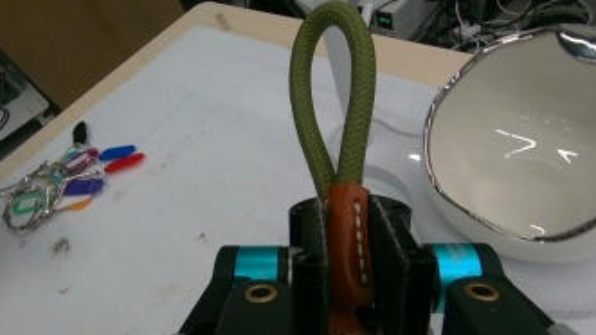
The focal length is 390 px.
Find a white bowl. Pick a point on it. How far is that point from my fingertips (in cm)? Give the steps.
Where the fingertips would meet: pixel (336, 245), depth ≈ 11.2 cm
White bowl: pixel (555, 144), depth ≈ 26.3 cm
Ahead = object depth - fingertip depth = 26.3 - 11.2 = 15.1 cm
Right of the fingertips ≈ 16.1 cm
Down from the fingertips ≈ -5.7 cm
Total distance = √(ahead² + right² + down²) = √(15.1² + 16.1² + (-5.7)²) = 22.8 cm
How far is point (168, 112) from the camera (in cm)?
46.7
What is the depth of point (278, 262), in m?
0.09
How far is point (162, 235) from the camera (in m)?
0.36
